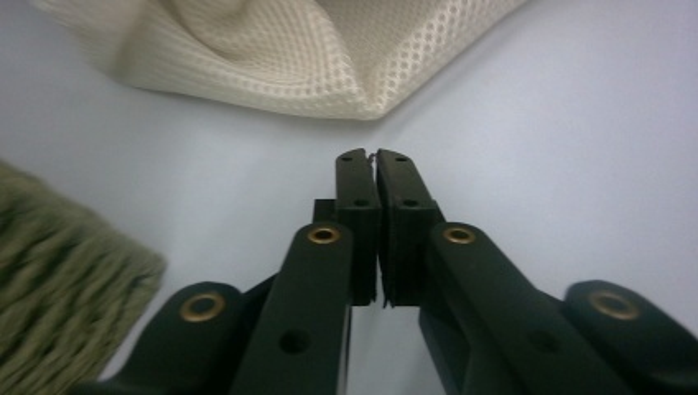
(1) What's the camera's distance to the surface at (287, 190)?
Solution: 13.7 cm
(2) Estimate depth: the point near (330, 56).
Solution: 12.9 cm
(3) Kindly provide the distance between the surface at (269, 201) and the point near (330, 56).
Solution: 5.8 cm
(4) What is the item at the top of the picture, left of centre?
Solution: Cream mesh fabric
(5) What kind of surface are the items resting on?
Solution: They are resting on a plain, smooth, whitish surface.
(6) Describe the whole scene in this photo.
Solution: A black gripper with brass-coloured fittings reaches in from the bottom, its two fingers close together. Beyond it is a piece of cream mesh fabric, and at the left edge is a thick, ribbed olive-green textile. Both lie on a plain, pale surface.
